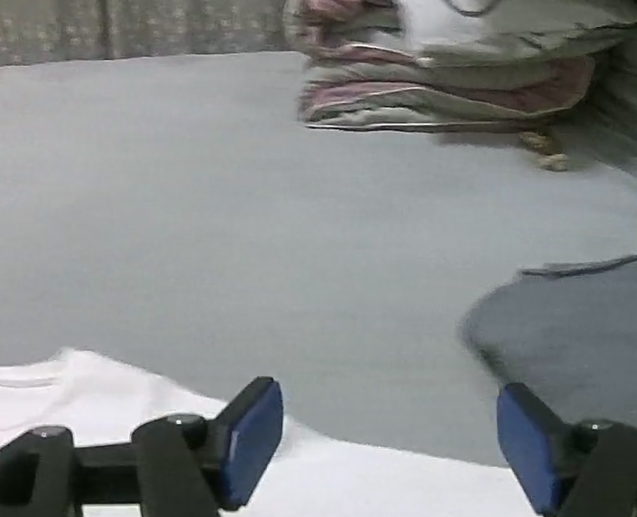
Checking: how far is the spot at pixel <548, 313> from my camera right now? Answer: 40.9 centimeters
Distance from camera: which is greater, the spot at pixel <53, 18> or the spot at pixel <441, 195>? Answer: the spot at pixel <53, 18>
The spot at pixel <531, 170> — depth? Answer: 75.8 centimeters
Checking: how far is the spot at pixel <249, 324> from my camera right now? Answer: 47.4 centimeters
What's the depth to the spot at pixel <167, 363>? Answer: 43.2 centimeters
